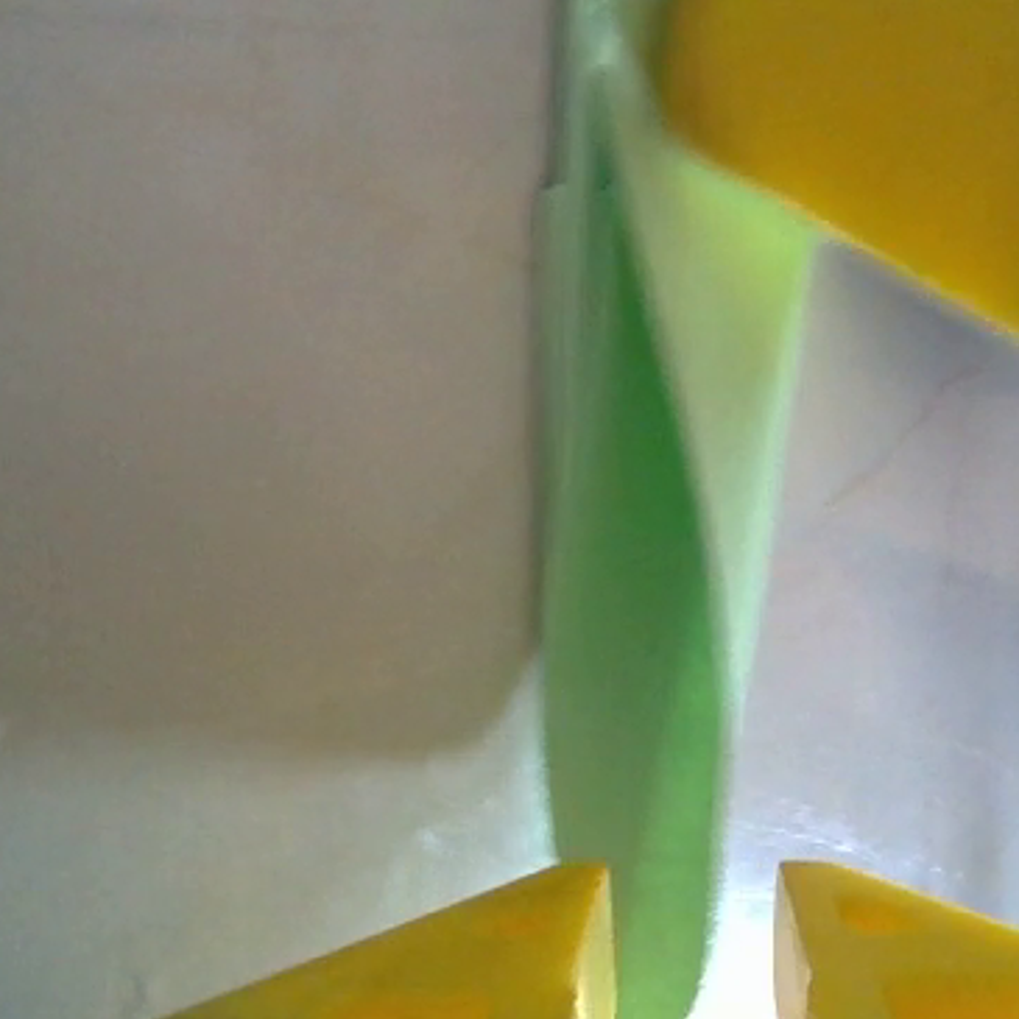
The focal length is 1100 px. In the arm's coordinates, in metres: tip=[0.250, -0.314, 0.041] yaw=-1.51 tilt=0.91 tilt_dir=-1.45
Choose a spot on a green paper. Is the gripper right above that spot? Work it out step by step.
Green paper: pixel (677, 272)
Going straight down, the gripper lands at: (500, 810)
Error right in the image ≈ 0.024 m
Error up in the image ≈ 0.050 m
Image right, in the arm's axes = (cos(yaw), sin(yaw)) = (cos(-1.51), sin(-1.51)) = (0.061, -0.998)
Image up, in the arm's axes = (-sin(yaw), cos(yaw)) = (0.998, 0.061)
Move = error right × image right + error up × image up = 0.024 × (0.061, -0.998) + 0.050 × (0.998, 0.061) = (0.051, -0.021) m
Target = tip + move = (0.250, -0.314) + (0.051, -0.021) = (0.301, -0.335) m
Length of the move = √(0.051² + (-0.021)²) = 0.055 m
Lined up (within 0.02 m)? 0.055 ≥ 0.02, so no
